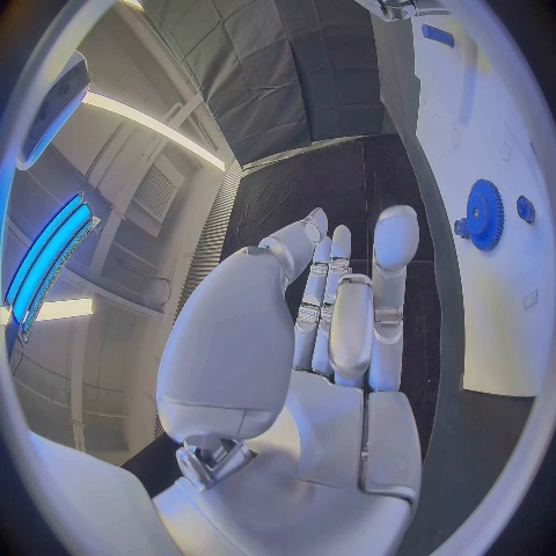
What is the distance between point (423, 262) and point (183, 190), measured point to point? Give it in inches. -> 94.2 inches
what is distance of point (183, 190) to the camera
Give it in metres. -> 1.676 metres
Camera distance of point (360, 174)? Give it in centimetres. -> 88.3 centimetres
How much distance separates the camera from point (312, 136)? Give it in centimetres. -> 107.7 centimetres
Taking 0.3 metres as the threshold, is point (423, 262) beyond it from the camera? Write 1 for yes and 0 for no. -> 1
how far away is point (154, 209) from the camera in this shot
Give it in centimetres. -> 140.2 centimetres
